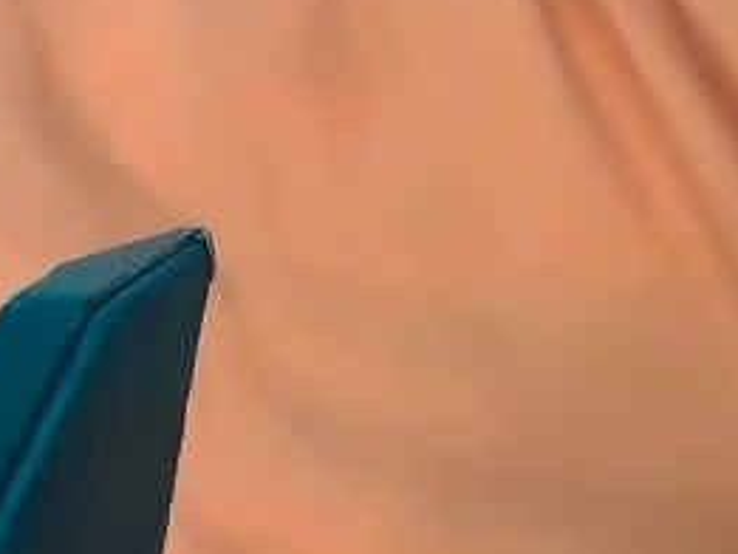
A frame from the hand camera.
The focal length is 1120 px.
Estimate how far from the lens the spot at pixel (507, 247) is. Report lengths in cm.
The spot at pixel (507, 247) sits about 26.0cm away.
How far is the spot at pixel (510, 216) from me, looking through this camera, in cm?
26.4cm.
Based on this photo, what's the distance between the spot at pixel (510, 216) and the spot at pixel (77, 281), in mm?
Somewhere around 186mm.
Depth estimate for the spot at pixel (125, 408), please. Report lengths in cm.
About 8.4cm.
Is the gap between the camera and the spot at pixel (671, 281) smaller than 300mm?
Yes.
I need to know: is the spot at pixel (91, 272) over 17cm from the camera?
No.
